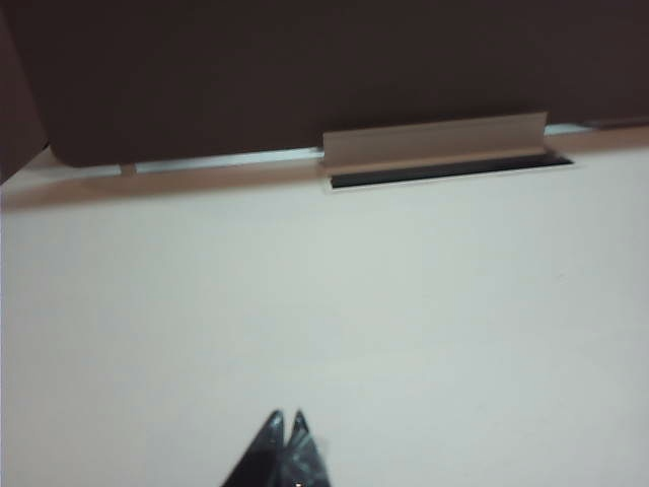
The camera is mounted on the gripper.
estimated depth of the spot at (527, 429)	11.9 inches
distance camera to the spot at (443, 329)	15.5 inches
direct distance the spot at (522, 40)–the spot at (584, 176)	9.4 inches
